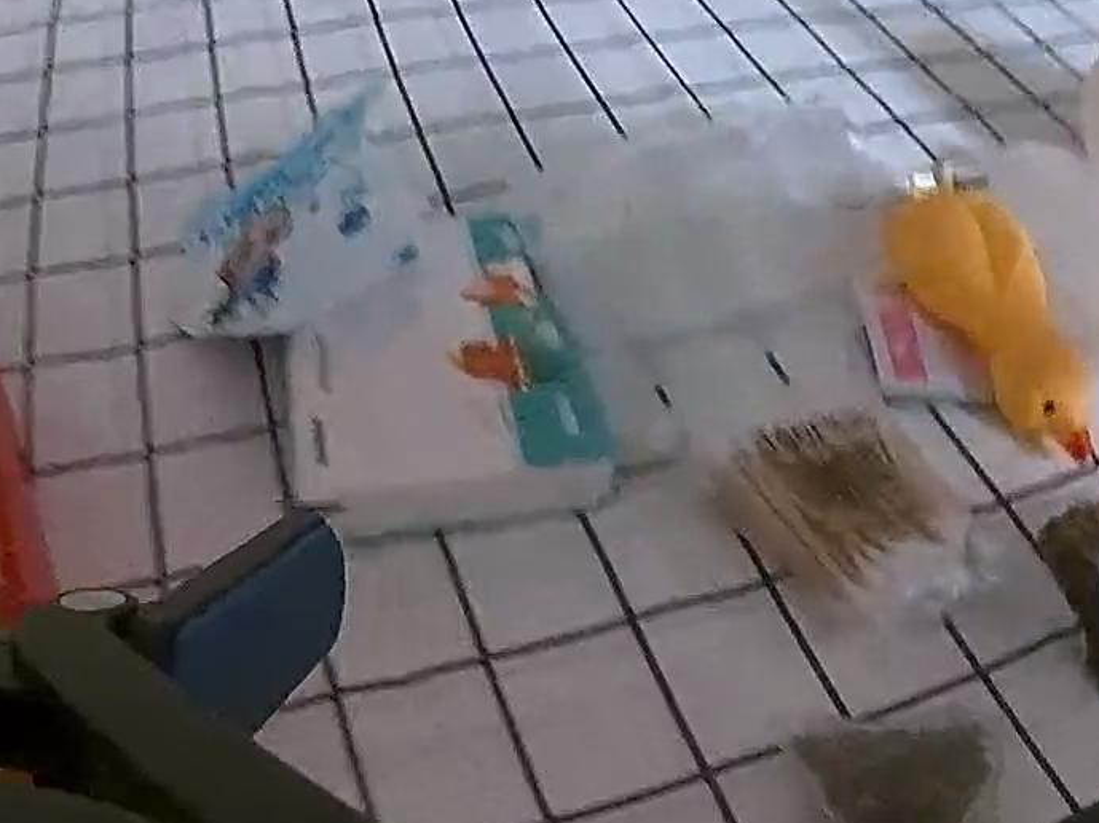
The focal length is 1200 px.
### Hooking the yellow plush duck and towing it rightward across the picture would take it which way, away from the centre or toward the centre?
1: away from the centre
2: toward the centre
1: away from the centre

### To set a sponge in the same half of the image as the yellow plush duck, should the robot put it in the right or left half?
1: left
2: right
2: right

